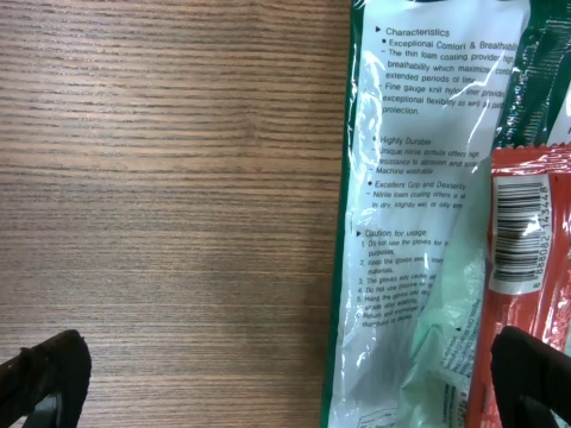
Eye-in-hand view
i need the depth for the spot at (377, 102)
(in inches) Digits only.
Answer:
5.0
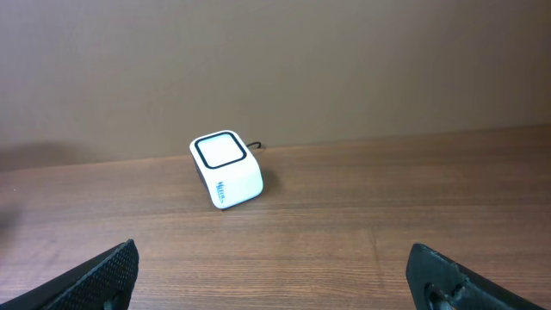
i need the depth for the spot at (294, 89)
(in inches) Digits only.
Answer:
22.9
